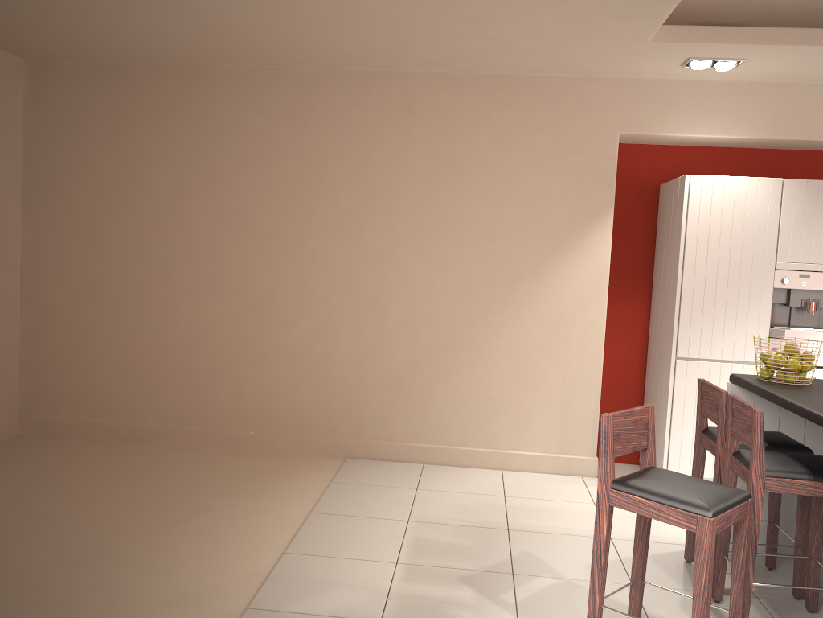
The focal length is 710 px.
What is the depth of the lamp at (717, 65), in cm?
478.4
